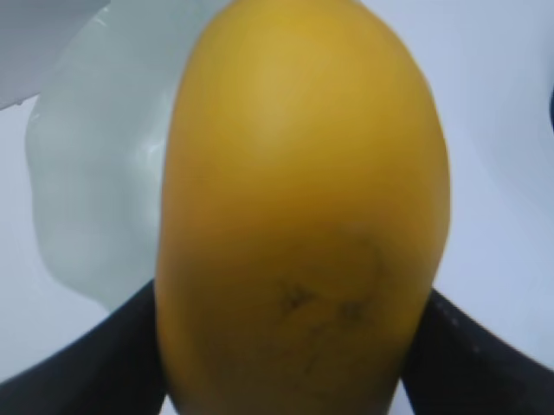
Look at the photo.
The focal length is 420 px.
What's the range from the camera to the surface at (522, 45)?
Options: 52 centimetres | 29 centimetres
29 centimetres
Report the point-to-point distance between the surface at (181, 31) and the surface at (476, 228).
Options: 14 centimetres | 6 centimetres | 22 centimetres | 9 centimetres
22 centimetres
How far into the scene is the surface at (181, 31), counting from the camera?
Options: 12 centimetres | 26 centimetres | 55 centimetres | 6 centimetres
26 centimetres
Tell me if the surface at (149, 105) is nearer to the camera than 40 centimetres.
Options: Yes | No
Yes
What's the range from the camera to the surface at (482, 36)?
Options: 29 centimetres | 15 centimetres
29 centimetres
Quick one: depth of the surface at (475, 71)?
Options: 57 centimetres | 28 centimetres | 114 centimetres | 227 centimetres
28 centimetres
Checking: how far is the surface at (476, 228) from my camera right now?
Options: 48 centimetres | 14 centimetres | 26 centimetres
26 centimetres
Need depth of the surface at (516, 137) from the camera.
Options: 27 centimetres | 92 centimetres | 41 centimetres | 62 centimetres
27 centimetres
